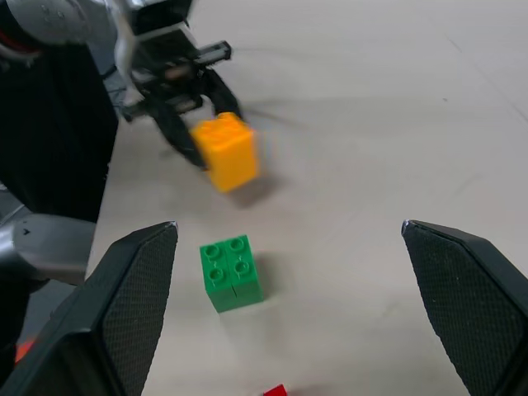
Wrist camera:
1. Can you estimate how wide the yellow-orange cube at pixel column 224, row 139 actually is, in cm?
Best guess: 3.6 cm.
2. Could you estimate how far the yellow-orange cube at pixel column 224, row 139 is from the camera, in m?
The yellow-orange cube at pixel column 224, row 139 sits about 0.212 m away.
